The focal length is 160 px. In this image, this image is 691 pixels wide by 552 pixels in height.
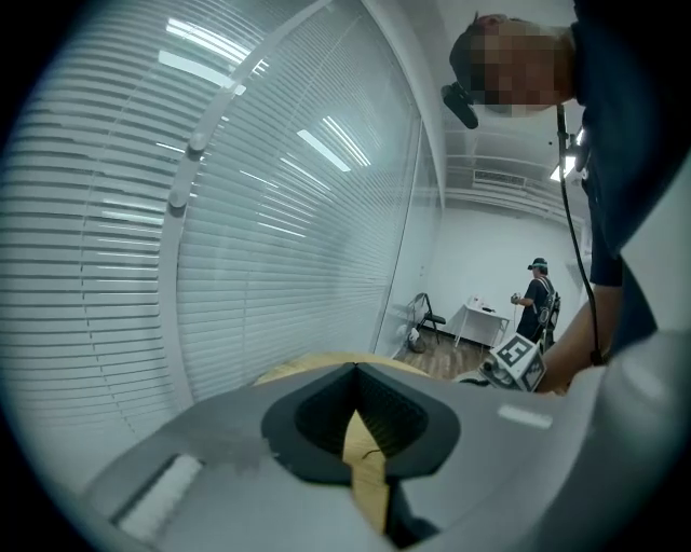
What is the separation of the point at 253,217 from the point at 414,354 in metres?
2.502

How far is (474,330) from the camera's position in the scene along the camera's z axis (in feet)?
8.895

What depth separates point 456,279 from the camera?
2.902m

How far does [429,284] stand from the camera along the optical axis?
10.188ft

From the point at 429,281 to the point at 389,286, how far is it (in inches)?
92.20

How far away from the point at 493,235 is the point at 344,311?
3481 millimetres

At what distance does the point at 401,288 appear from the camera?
4.703 feet

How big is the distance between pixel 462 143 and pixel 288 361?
11.910ft

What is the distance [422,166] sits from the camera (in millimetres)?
1234

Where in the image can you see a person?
[538,300]

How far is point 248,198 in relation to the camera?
30.1cm

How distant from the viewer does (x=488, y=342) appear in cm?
257.2

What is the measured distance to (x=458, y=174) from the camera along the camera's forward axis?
249.5 cm

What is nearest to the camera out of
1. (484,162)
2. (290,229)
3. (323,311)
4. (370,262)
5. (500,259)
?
(290,229)

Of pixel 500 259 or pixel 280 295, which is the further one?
pixel 500 259

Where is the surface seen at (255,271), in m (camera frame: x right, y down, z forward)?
(-0.231, -0.021, 0.360)

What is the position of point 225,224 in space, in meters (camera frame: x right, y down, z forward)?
(-0.257, -0.113, 0.276)

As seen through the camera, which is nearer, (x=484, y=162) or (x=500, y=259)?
(x=484, y=162)
